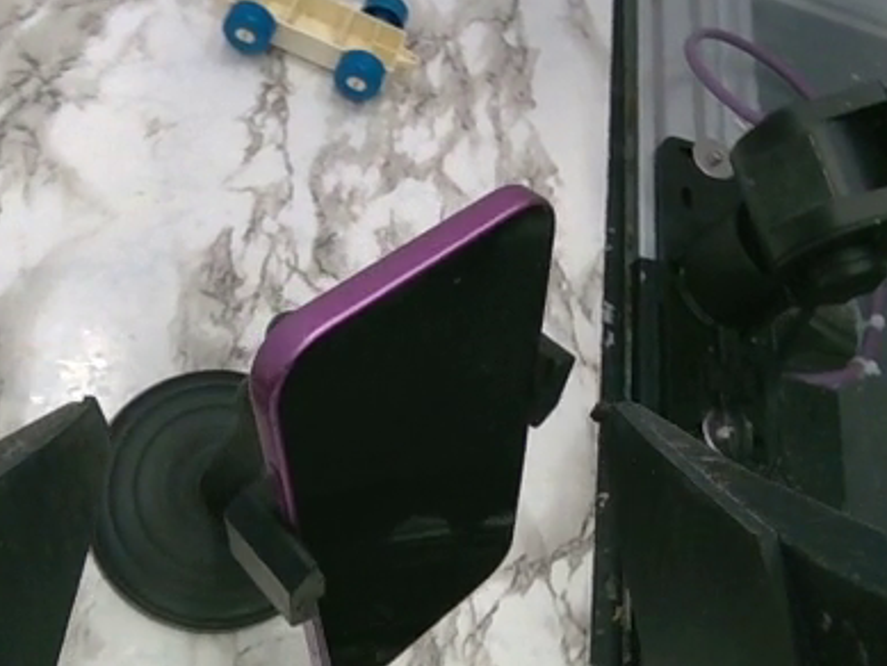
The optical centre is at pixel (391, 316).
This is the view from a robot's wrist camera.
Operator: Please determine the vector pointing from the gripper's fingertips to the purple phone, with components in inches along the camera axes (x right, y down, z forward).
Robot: (0.5, -0.4, 0.8)
